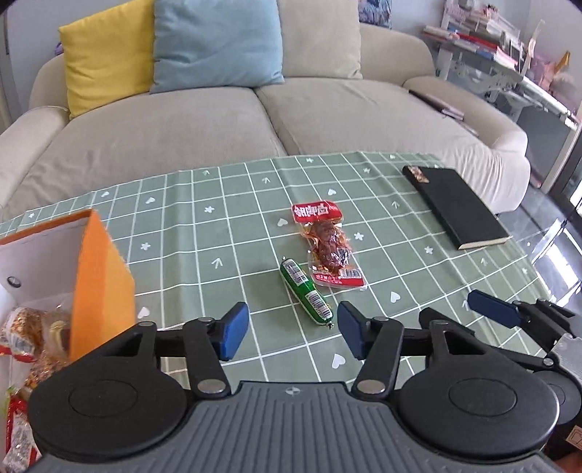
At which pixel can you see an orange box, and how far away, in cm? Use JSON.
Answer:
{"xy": [102, 276], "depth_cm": 19.1}

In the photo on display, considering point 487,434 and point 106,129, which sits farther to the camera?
point 106,129

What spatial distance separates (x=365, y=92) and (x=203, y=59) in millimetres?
528

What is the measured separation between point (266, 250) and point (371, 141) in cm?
39.0

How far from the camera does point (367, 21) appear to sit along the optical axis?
92.6cm

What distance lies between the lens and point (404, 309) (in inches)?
11.26

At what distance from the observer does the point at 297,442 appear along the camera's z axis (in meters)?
0.041

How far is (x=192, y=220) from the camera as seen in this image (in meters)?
0.355

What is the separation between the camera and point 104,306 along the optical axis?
0.183 m

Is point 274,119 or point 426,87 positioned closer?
point 274,119

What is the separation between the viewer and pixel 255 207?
381 millimetres

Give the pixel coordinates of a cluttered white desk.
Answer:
[509,54]

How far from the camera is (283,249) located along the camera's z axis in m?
0.333

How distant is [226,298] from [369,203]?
10.18 inches

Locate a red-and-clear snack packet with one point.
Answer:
(329, 245)

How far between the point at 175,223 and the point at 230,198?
0.089m

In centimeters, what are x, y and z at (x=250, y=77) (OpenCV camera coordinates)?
(-13.1, -51.6, 72.5)

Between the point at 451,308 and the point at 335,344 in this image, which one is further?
the point at 451,308

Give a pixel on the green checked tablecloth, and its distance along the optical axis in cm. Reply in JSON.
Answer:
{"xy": [218, 233], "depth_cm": 34.3}

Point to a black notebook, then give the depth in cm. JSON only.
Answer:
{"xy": [454, 207], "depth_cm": 40.5}

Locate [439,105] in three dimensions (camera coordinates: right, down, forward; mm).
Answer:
(539, -506, 793)

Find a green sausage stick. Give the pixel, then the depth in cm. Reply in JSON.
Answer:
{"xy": [306, 292], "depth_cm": 26.9}

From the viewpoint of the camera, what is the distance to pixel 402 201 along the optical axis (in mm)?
419
